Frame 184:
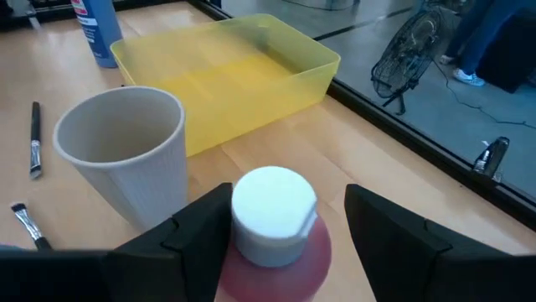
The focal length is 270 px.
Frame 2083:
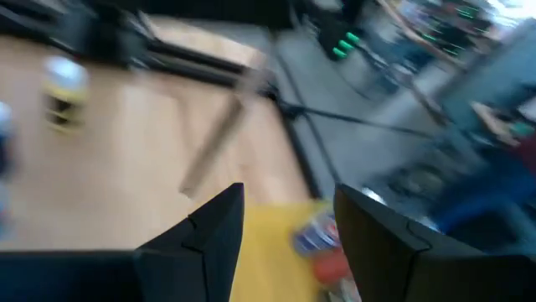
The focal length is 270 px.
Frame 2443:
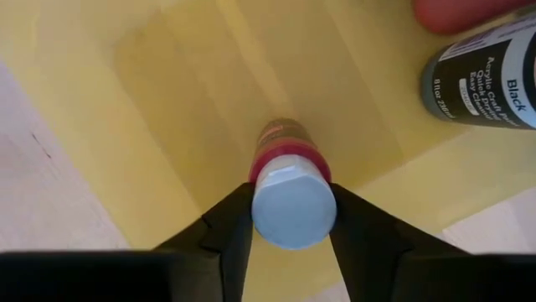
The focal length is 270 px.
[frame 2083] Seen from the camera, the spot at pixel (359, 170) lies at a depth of 231.3 cm.
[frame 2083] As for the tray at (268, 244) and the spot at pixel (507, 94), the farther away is the spot at pixel (507, 94).
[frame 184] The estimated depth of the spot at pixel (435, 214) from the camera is 27.8 cm.
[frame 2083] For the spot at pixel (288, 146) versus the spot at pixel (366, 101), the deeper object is the spot at pixel (366, 101).
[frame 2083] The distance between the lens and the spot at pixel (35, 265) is 3.3 cm.
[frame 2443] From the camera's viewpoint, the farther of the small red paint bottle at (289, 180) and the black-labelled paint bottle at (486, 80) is the black-labelled paint bottle.
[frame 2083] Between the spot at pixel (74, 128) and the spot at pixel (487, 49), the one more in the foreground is the spot at pixel (74, 128).
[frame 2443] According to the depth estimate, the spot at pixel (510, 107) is 10.1 cm from the camera.
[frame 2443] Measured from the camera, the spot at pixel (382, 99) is 17.0 cm away.
